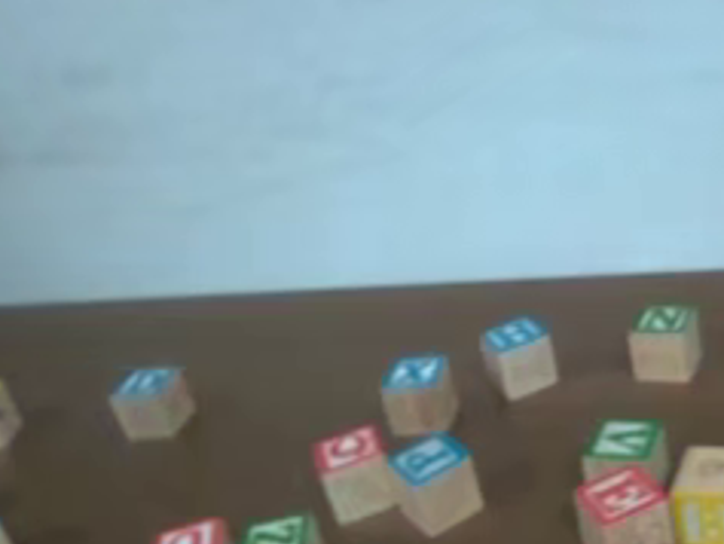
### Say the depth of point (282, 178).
708 millimeters

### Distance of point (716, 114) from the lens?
562 millimeters

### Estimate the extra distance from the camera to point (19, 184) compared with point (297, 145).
115 millimeters

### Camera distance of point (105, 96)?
739 millimeters

